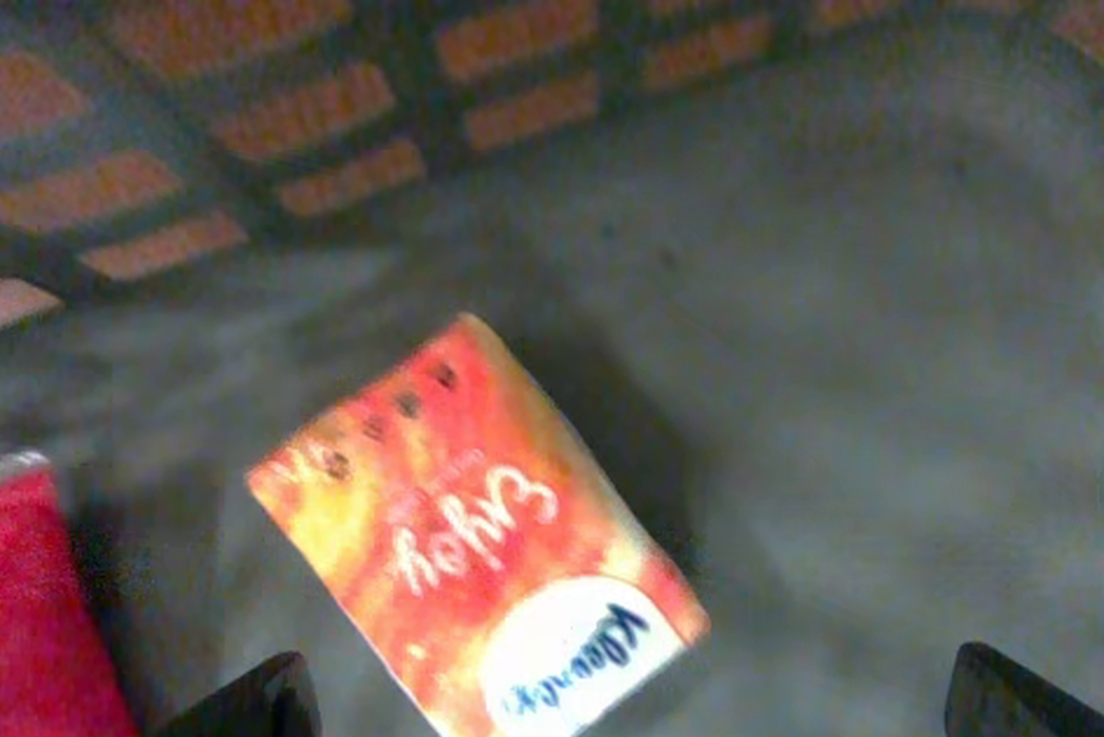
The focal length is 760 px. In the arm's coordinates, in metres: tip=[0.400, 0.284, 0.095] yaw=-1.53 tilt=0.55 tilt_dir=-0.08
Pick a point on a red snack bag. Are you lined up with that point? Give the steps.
Red snack bag: at (10, 717)
Where the gripper would land: (616, 631)
Offset right in the picture ~ -0.106 m
Offset up in the picture ~ -0.016 m
Picture right, in the arm's axes = (cos(yaw), sin(yaw)) = (cos(-1.53), sin(-1.53)) = (0.041, -0.999)
Picture up, in the arm's axes = (-sin(yaw), cos(yaw)) = (0.999, 0.041)
Move = offset right * picture right + offset up * picture up = -0.106 * (0.041, -0.999) + (-0.016) * (0.999, 0.041) = (-0.020, 0.105) m
New position = tip + move = (0.400, 0.284) + (-0.020, 0.105) = (0.380, 0.389) m
Distance to move = sqrt((-0.020)**2 + 0.105**2) = 0.107 m
Lined up (within 0.02 m)? 0.107 >= 0.02, so no
